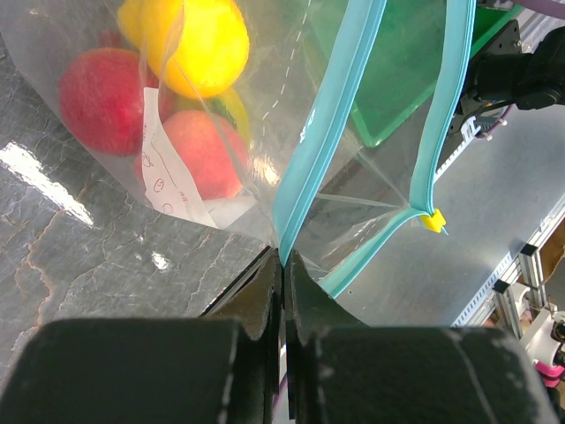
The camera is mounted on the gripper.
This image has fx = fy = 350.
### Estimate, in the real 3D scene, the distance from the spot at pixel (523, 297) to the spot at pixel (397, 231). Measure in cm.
Best guess: 52.9 centimeters.

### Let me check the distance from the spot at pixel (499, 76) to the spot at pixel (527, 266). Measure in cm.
I'd say 52.6 centimeters.

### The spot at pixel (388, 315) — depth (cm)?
It's about 58.1 centimeters away.

